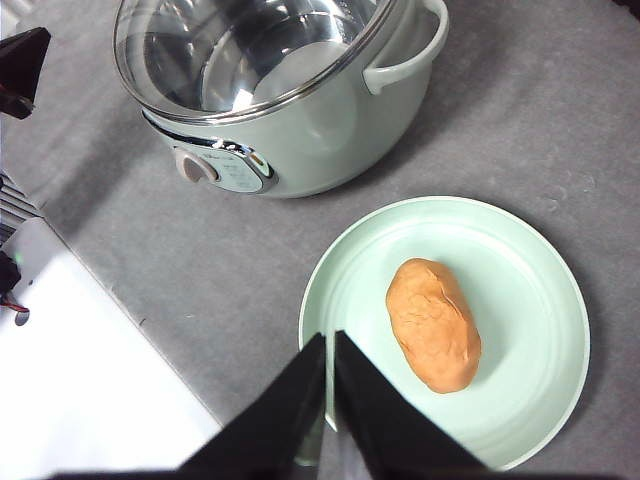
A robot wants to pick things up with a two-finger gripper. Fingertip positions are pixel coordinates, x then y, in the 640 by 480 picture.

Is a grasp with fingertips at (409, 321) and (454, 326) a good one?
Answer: No

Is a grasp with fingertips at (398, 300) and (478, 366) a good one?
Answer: No

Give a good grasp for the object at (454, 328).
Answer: [[383, 343], [485, 307]]

